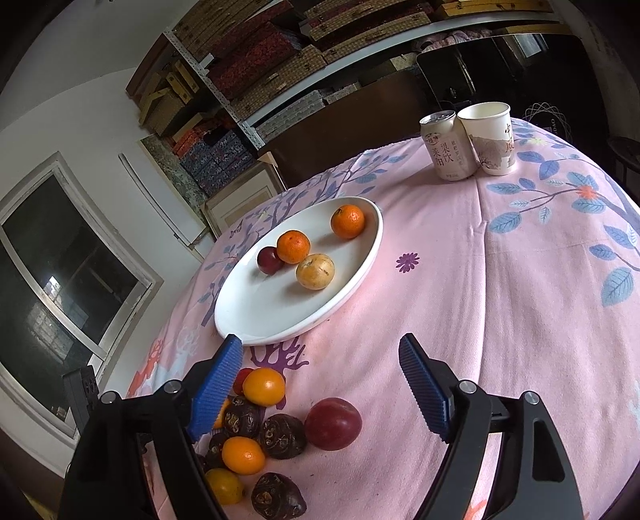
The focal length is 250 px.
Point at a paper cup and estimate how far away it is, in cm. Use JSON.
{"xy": [487, 121], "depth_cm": 18.9}
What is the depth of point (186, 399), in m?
0.07
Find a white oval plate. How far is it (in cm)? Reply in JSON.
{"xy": [259, 307], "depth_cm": 32.4}
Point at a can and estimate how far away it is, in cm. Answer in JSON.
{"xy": [445, 138], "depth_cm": 24.7}
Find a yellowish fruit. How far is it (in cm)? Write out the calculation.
Position in the image: (314, 273)
Opposite edges: (302, 285), (329, 258)
Apparent size = √((329 − 302)² + (285 − 258)²) = 38 px
True size ≈ 4.1 cm
Depth = focal length × true size ÷ apparent size = 250 × 4.1 ÷ 38 = 27.0 cm
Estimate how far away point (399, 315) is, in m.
0.20
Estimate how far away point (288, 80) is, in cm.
88.4
